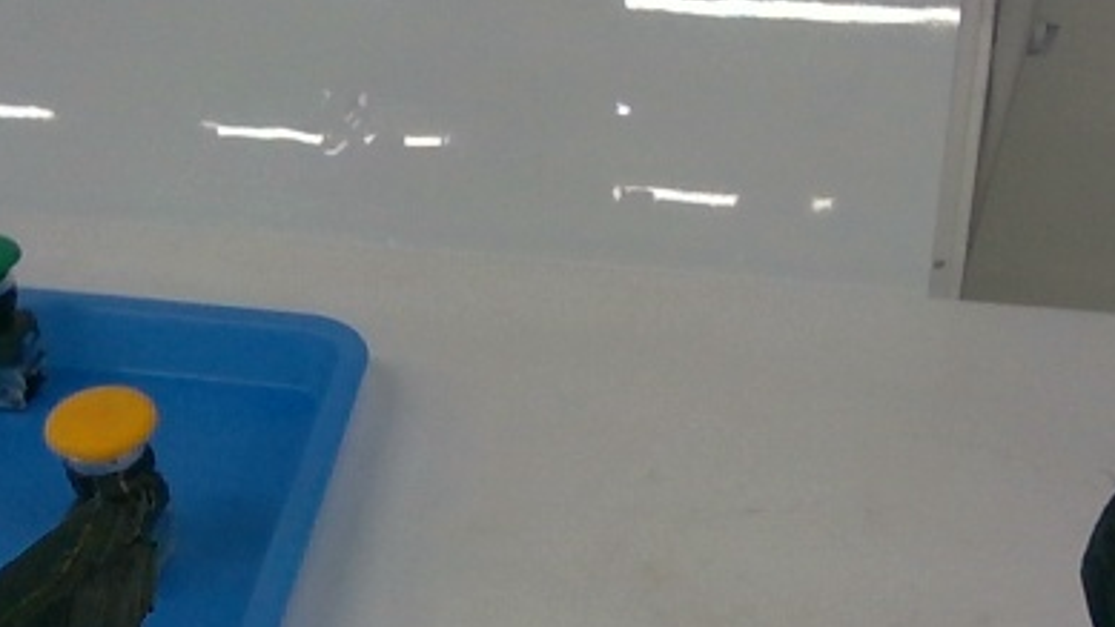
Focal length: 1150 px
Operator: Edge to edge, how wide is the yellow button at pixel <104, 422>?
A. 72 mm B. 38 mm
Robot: B. 38 mm
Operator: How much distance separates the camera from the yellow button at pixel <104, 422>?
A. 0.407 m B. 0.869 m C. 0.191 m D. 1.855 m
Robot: A. 0.407 m
